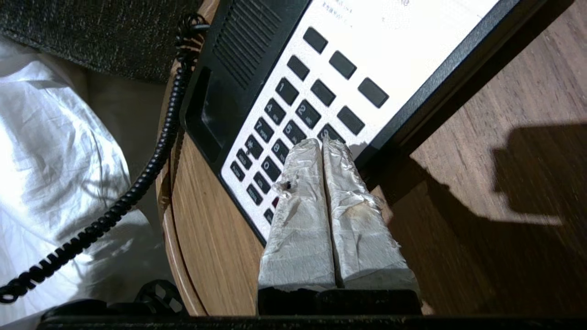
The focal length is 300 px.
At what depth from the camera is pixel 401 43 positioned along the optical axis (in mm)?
133

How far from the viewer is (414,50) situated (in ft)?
0.434

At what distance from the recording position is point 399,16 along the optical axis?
138mm
